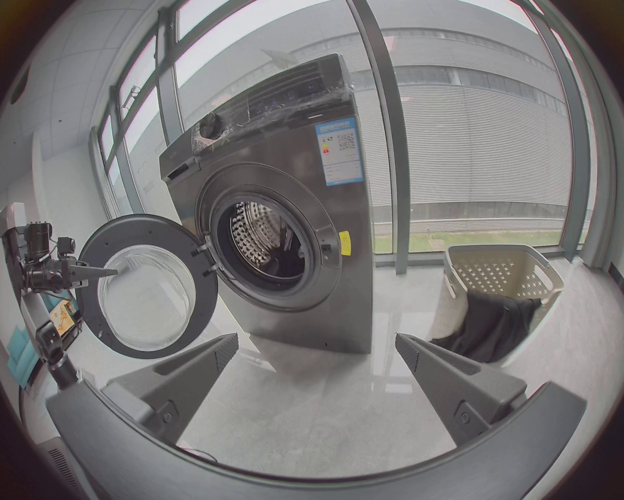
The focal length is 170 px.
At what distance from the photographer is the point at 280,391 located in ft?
1.609

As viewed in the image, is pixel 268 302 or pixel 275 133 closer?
pixel 275 133

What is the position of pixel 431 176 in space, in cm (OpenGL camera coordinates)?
(61.0, 37.7, -72.1)

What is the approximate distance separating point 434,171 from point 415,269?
21.92 inches

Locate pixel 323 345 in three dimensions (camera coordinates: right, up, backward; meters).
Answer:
(0.039, -0.352, -0.573)

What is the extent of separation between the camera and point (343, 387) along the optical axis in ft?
1.540

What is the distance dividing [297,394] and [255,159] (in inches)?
27.91

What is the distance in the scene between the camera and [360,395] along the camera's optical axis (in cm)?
43.3

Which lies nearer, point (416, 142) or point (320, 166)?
point (320, 166)

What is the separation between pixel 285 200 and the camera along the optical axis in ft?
1.147

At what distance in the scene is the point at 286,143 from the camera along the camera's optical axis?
0.277m

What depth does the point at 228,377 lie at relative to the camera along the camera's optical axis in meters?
0.554

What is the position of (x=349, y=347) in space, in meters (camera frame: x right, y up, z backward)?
(0.128, -0.346, -0.539)

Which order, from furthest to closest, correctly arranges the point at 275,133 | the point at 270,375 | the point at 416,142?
the point at 416,142, the point at 270,375, the point at 275,133

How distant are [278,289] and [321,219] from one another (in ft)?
0.954

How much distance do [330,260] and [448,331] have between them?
0.419m

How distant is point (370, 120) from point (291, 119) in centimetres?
67.2

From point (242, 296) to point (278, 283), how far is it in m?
0.146

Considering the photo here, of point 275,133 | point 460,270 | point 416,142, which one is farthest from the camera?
point 416,142

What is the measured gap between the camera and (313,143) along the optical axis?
0.869 ft

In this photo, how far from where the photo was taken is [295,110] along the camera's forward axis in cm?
23.6

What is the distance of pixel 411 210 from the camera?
2.762ft

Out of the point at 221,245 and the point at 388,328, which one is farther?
the point at 388,328
